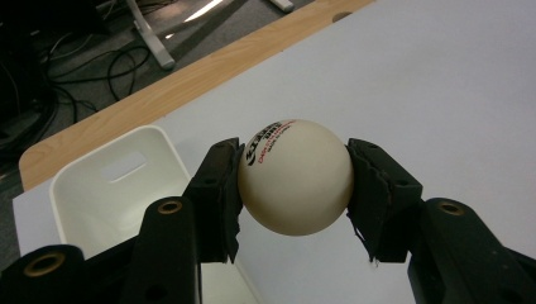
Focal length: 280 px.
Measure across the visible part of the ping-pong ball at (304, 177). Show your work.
Physical span: about 3.8 cm
Edge pixels: (238, 177), (353, 177)
Apparent span = 353 - 238 = 115 px
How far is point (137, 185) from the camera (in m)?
0.276
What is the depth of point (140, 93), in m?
0.431
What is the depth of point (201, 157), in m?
0.330
